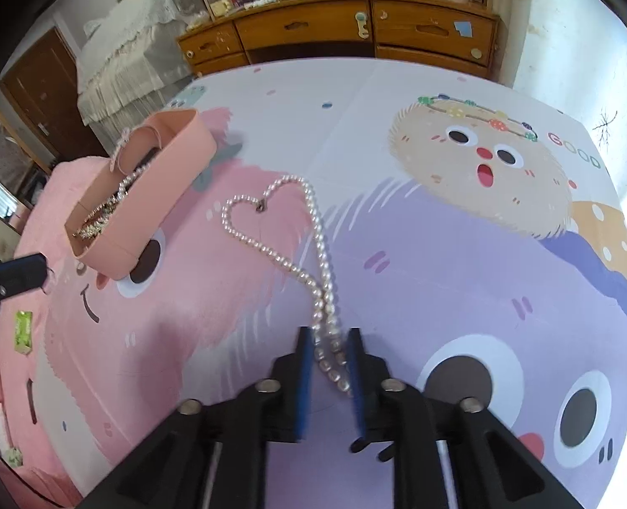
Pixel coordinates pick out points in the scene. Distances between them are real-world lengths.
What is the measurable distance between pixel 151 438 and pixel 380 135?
0.772 ft

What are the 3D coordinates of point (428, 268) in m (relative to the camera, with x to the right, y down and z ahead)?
(0.066, 0.007, 0.138)

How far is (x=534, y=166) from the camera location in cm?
15.4

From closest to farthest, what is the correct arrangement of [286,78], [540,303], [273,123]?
[540,303]
[273,123]
[286,78]

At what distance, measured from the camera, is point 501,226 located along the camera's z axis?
139 millimetres

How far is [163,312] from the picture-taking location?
16.4 cm

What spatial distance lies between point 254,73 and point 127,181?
24.6 cm

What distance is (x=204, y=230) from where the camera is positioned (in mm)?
188

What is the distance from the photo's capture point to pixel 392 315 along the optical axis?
13.1cm

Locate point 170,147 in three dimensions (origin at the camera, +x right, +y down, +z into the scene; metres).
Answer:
(-0.122, -0.093, 0.181)

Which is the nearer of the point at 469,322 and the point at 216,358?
the point at 469,322

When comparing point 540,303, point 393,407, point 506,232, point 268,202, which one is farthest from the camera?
point 268,202

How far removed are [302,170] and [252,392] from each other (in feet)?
0.537

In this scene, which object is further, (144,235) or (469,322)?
(144,235)

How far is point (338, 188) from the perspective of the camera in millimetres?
177

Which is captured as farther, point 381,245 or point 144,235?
point 144,235

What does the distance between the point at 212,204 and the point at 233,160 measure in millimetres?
51

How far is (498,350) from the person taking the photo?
10.8 cm

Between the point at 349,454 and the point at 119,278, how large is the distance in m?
0.233

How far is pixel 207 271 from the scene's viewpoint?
6.69 inches

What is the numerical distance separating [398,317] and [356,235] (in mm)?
56

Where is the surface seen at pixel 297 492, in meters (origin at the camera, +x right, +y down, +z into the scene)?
(-0.011, 0.130, 0.096)

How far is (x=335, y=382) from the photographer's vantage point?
0.122 metres
